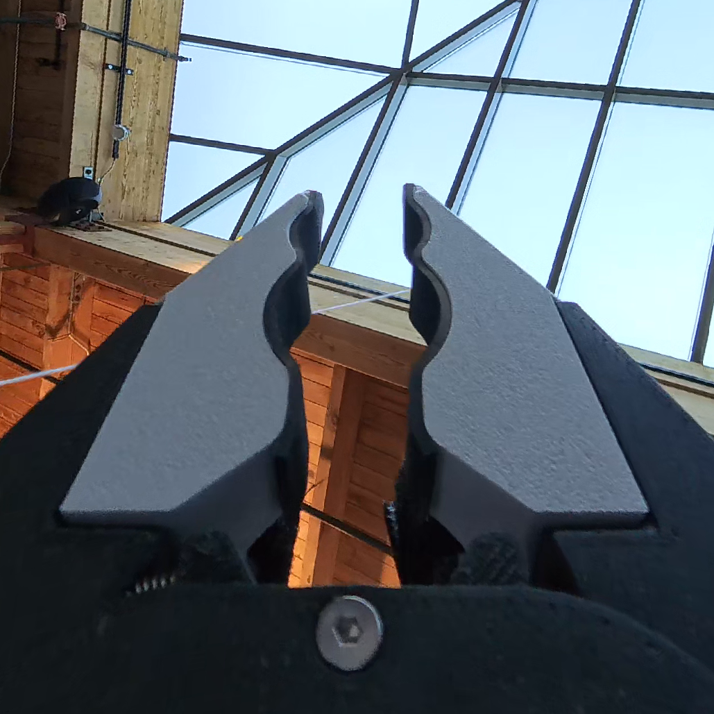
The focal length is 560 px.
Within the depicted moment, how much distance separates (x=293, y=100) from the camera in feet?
14.800

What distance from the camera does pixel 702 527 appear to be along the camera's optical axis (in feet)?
0.218

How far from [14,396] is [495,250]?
5.951m

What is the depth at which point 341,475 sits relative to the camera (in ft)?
11.302

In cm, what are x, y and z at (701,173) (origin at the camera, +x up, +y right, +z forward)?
(121.9, 224.5, 341.3)

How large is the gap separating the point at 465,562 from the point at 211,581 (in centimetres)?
2.6

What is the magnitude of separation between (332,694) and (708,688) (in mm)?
32

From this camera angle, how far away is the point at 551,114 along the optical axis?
3910 mm

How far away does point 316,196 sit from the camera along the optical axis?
12.9 cm

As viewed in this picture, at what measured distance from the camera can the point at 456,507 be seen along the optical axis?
7.5 centimetres

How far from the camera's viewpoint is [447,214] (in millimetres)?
116

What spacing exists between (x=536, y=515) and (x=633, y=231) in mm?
3962

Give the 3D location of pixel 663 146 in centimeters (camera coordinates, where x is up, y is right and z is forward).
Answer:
(145.3, 209.1, 354.1)

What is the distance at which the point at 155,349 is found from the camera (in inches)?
3.46

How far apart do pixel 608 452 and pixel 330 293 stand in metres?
3.132

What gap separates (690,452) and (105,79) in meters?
4.663

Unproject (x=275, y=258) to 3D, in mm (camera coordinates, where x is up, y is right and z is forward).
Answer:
(20, -15, 104)

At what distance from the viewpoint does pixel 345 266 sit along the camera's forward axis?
4258 millimetres
